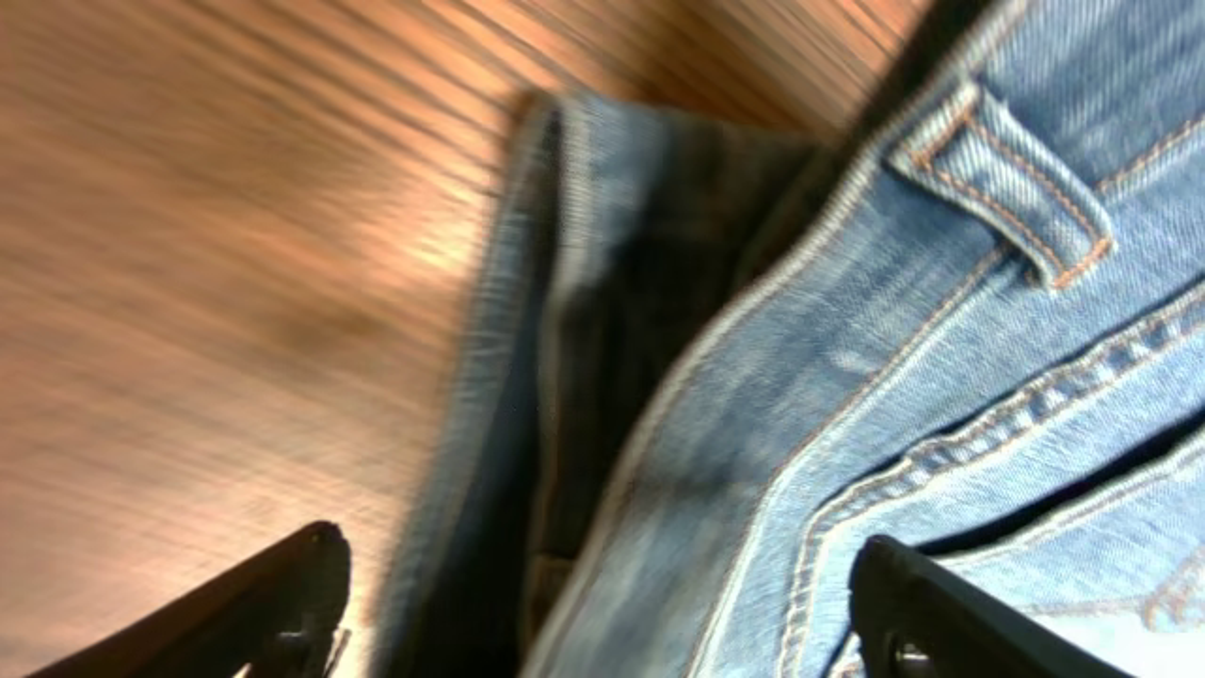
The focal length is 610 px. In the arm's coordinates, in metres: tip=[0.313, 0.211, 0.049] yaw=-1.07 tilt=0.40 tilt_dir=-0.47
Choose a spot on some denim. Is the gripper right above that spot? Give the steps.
Denim: pixel (818, 347)
Spot straight below the gripper: (516, 419)
Gap right in the picture: about 0.040 m
Gap up in the picture: about 0.031 m
Picture right, in the arm's axes = (cos(yaw), sin(yaw)) = (cos(-1.07), sin(-1.07)) = (0.480, -0.877)
Picture up, in the arm's axes = (-sin(yaw), cos(yaw)) = (0.877, 0.480)
Move = gap right * picture right + gap up * picture up = 0.040 * (0.480, -0.877) + 0.031 * (0.877, 0.480) = (0.046, -0.020) m
New position = tip + move = (0.313, 0.211) + (0.046, -0.020) = (0.359, 0.191) m
Length of the move = sqrt(0.046^2 + (-0.020)^2) = 0.050 m
Lined up (within 0.02 m)? 0.050 >= 0.02, so no
